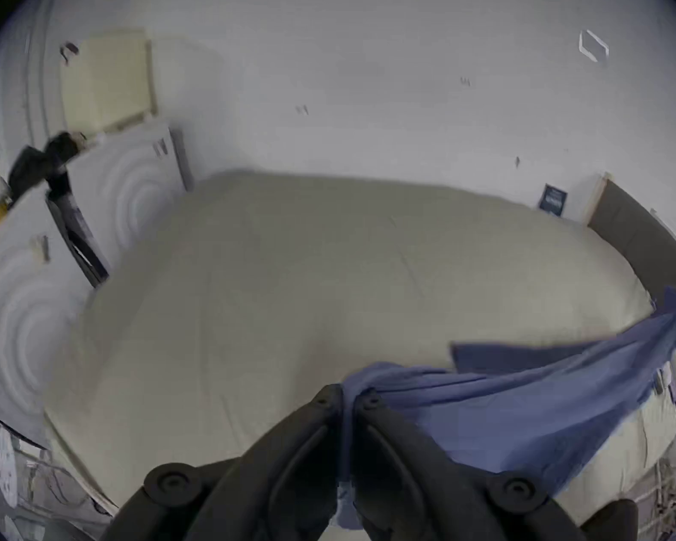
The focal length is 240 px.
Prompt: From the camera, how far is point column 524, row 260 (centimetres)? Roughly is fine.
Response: 56

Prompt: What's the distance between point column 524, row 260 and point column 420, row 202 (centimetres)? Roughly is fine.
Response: 39

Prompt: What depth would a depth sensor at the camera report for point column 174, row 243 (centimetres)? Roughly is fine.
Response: 59

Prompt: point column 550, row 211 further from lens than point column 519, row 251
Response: yes

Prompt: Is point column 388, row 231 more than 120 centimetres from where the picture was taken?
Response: no

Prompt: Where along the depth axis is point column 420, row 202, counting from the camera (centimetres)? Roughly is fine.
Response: 79

